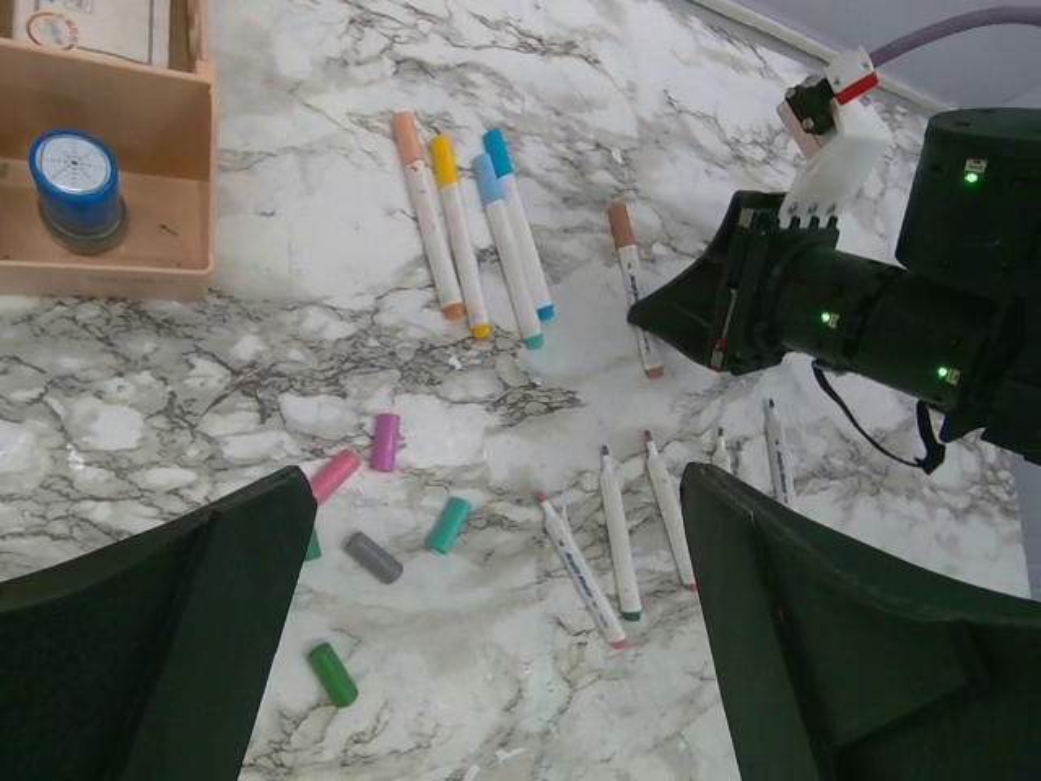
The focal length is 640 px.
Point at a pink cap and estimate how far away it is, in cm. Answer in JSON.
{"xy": [410, 150], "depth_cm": 36.7}
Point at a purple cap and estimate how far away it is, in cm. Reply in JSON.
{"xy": [384, 446], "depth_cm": 33.8}
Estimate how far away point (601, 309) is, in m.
0.43
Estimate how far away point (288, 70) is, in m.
0.35
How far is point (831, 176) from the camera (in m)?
0.33
